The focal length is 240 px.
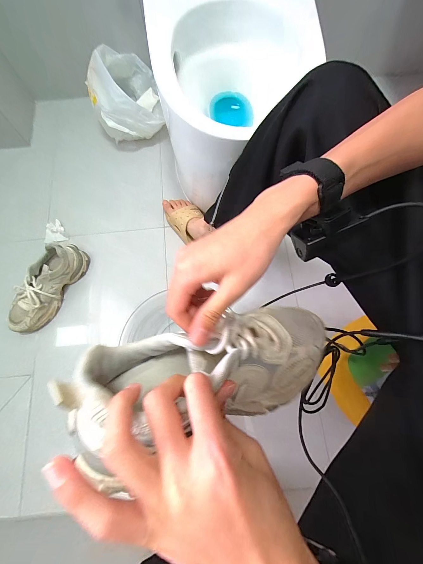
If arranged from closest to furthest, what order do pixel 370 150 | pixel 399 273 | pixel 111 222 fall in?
1. pixel 370 150
2. pixel 399 273
3. pixel 111 222

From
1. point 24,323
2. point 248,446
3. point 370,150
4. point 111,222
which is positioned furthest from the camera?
point 111,222

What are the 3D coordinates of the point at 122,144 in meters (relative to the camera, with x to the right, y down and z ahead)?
(-0.345, -0.533, 0.921)

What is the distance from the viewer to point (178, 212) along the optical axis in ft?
2.549

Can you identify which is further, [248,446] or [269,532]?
[248,446]

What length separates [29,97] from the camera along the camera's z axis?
38.76 inches

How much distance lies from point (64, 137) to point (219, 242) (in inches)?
46.87

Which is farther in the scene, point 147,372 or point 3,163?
point 3,163

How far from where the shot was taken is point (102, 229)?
3.022 ft

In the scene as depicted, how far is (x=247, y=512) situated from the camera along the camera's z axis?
12.6 centimetres

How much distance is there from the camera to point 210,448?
129mm

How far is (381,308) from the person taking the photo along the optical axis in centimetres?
38.3

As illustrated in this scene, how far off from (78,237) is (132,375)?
0.706 meters

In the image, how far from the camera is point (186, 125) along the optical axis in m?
0.459

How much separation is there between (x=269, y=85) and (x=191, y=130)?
1.603 feet

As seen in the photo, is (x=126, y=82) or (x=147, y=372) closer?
(x=147, y=372)

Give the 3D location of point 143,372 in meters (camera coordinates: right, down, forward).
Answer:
(-0.073, 0.098, 0.258)

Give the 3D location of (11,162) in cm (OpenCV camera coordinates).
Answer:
(-79.4, -47.4, 94.2)

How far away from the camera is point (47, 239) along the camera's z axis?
0.825 meters

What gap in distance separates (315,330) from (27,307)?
2.528ft

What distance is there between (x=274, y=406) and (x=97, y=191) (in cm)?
96.1

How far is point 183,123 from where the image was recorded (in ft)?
1.513

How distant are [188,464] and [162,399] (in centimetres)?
4.0
